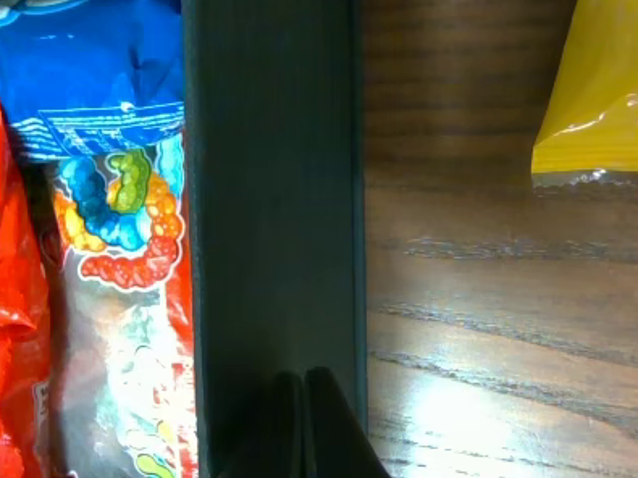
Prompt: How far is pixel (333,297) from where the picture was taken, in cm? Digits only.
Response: 12.7

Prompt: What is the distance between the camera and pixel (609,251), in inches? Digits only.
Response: 5.1

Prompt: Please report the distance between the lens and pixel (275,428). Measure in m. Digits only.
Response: 0.071

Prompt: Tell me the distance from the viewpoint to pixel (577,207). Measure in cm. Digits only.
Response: 13.0

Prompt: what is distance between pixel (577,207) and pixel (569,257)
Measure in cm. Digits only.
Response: 1.3

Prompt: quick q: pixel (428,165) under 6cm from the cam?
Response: No

